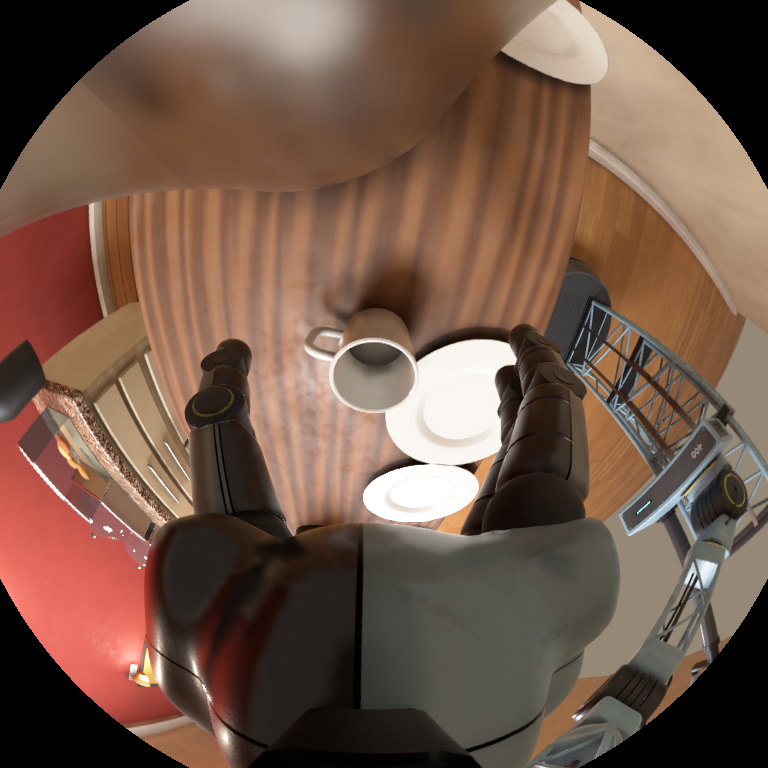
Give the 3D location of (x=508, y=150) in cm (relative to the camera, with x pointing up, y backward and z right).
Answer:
(27.0, -18.8, 14.4)

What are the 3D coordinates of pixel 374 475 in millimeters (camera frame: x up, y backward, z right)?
(-188, -510, -19)

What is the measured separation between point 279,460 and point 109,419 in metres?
0.698

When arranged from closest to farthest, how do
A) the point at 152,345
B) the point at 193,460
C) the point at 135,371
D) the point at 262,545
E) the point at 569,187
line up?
the point at 262,545 → the point at 193,460 → the point at 569,187 → the point at 152,345 → the point at 135,371

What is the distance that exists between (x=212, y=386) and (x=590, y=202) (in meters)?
1.642

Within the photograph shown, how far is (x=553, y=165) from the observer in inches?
7.43

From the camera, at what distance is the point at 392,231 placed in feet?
0.842

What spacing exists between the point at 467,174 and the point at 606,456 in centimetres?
315.6

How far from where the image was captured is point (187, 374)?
0.363 m

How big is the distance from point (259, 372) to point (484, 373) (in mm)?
336

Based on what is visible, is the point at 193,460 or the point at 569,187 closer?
the point at 193,460

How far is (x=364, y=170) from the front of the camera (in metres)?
0.165

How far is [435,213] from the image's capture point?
0.798 feet

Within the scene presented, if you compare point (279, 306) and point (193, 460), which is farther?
point (279, 306)

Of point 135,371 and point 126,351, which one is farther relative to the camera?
point 135,371

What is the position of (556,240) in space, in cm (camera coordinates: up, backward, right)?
(18.6, -24.8, 22.4)

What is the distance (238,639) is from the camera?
16 mm

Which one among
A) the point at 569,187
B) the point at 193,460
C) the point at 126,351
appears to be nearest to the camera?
the point at 193,460

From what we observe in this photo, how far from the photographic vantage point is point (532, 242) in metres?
0.254

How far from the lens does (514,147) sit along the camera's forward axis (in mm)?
184

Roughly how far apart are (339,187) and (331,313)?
0.512 feet

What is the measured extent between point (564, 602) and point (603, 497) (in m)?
4.652

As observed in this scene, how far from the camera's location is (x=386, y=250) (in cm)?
27.0
